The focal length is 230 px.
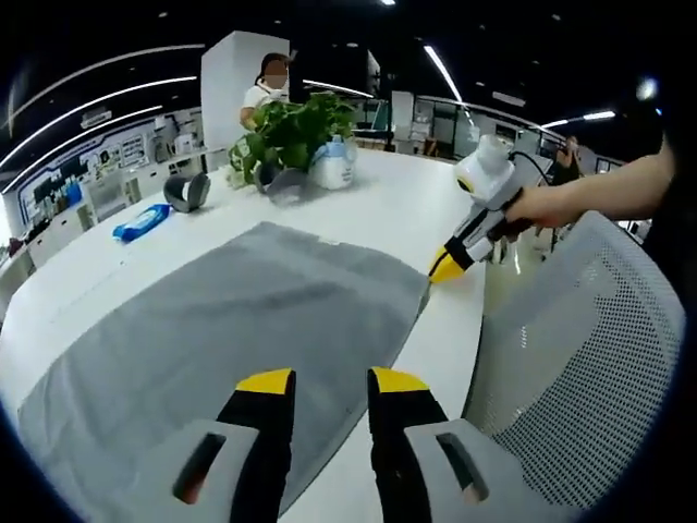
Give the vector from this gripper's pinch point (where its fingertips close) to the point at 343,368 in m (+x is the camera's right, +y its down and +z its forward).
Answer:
(0.006, 0.044, 0.070)

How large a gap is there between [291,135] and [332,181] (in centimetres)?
17.4

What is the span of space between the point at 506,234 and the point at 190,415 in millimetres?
397

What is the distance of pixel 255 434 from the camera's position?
0.179ft

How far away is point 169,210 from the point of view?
0.515 metres

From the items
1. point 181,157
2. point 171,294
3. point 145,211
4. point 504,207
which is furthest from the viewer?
point 181,157

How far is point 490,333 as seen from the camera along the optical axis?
8.89 inches

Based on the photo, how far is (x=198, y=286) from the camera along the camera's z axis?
0.925 feet

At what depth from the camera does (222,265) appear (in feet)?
1.063

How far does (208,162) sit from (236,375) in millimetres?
3398

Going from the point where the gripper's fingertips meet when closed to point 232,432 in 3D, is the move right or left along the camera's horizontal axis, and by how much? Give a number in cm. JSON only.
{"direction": "left", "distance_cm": 3.2}

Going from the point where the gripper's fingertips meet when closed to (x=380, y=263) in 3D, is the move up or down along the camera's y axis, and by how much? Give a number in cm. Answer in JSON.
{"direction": "up", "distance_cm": 5.3}

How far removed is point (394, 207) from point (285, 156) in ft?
1.033

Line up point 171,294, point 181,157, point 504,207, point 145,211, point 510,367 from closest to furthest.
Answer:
point 510,367 < point 504,207 < point 171,294 < point 145,211 < point 181,157

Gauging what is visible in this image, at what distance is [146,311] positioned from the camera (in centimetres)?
23.0

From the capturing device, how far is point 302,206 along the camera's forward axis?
0.528 m

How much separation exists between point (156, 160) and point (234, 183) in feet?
9.622

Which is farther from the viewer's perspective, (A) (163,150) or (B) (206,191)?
(A) (163,150)

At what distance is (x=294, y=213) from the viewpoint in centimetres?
49.4

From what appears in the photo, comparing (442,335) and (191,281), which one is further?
(191,281)

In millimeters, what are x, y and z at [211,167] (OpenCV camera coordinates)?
(-1803, -1373, 2668)

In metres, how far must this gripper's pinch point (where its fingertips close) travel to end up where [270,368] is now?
0.100

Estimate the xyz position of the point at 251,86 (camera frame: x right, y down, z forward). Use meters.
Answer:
(-1.258, -2.519, 2.346)

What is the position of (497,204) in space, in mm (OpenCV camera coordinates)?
(183, -70, 215)

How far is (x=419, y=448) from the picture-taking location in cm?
4.9

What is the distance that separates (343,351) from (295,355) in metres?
0.046
